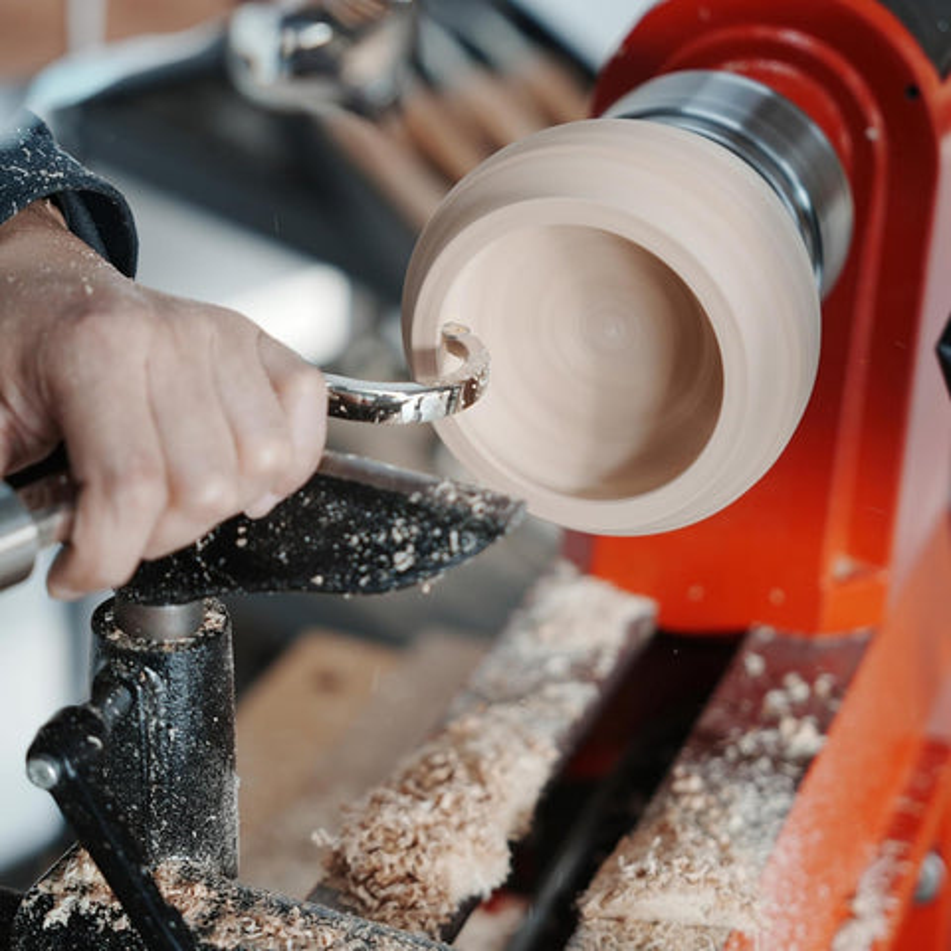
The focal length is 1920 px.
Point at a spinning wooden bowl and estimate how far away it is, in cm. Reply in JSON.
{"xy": [619, 321], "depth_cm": 67.4}
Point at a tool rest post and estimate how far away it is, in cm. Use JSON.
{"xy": [173, 739], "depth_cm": 59.5}
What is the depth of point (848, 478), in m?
0.819
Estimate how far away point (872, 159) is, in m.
0.763
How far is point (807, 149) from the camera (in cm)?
71.4
